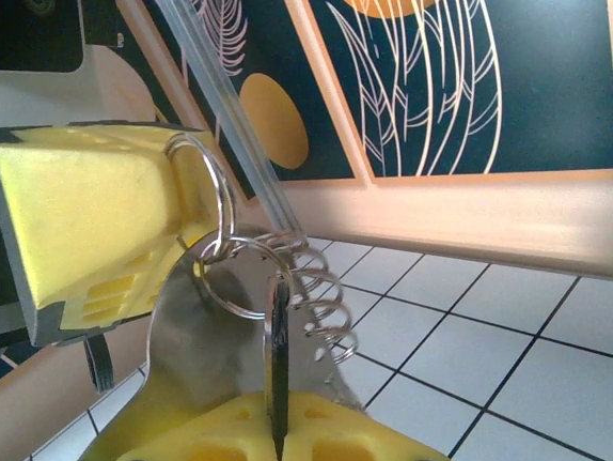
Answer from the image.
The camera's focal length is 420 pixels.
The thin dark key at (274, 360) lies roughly 2.2 centimetres from the fingertips.
